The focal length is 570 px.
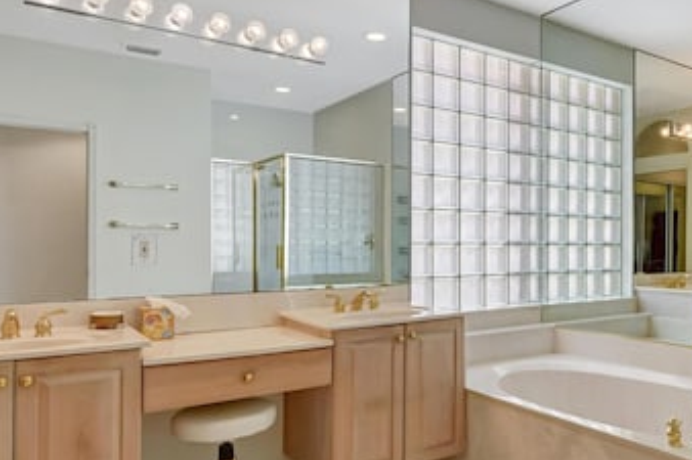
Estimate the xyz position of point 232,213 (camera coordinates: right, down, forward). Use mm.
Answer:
(-483, -78, 2756)

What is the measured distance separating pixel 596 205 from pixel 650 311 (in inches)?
28.3

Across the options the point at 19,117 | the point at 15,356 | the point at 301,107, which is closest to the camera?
the point at 15,356

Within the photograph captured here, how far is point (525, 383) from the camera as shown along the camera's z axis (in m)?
3.02

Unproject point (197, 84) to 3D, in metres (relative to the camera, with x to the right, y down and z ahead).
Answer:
(-0.63, -0.66, 2.74)

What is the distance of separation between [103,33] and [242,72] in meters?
0.57

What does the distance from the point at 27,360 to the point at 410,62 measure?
7.18 feet

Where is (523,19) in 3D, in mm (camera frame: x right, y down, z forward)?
(1113, -1318, 3409)

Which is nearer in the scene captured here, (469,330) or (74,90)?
(74,90)

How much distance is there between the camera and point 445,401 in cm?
271

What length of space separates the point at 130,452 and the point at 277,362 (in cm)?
56

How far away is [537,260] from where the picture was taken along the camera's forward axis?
3.45 metres

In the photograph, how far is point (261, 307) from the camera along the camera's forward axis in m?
2.86

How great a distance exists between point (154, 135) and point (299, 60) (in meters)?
0.78

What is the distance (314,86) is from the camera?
2.96 metres

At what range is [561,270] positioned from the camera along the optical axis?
3417 mm

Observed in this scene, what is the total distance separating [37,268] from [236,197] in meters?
0.79

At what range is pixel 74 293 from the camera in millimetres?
2544

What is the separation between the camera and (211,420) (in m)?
2.29

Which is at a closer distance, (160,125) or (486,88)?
(160,125)

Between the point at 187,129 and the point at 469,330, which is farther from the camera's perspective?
the point at 469,330

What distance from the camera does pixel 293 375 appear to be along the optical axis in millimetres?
2415

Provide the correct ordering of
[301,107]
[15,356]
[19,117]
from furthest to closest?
1. [301,107]
2. [19,117]
3. [15,356]
